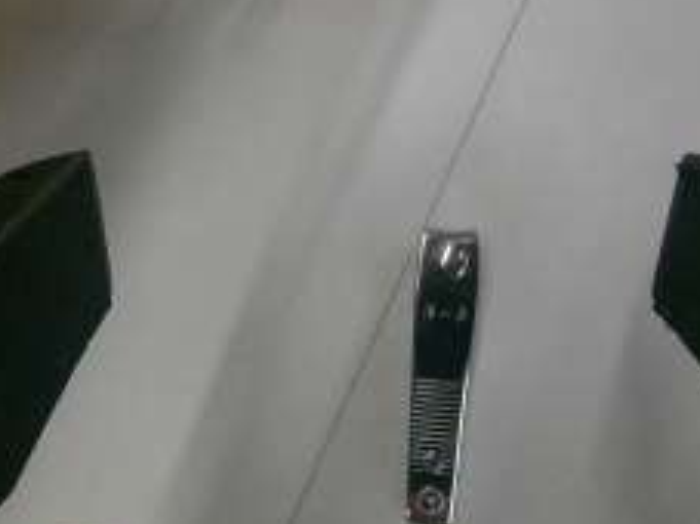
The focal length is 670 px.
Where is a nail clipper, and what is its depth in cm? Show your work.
Pixel: (442, 380)
Endpoints: (415, 376), (467, 380)
Apparent span = √((467 - 415)² + (380 - 376)²) = 52 px
Physical span ≈ 1.0 cm
Distance = focal length · physical span / apparent span = 670 · 1.0 / 52 = 12.9 cm
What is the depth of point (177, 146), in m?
0.153
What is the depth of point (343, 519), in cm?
13.4
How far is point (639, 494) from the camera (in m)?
0.130
